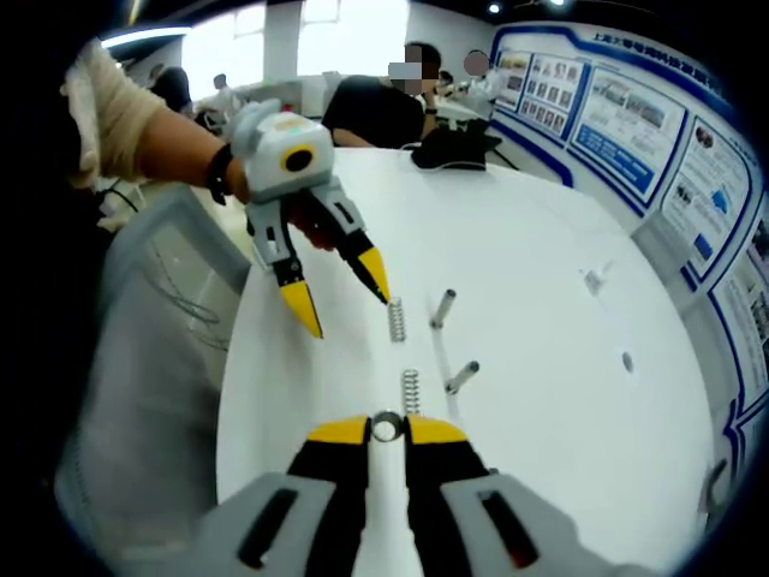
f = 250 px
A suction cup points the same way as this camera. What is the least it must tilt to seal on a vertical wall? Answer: Roughly 50 deg
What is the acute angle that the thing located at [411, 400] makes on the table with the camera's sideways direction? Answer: Roughly 90 deg
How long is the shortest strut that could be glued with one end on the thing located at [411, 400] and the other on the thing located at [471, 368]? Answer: Roughly 2.7 cm
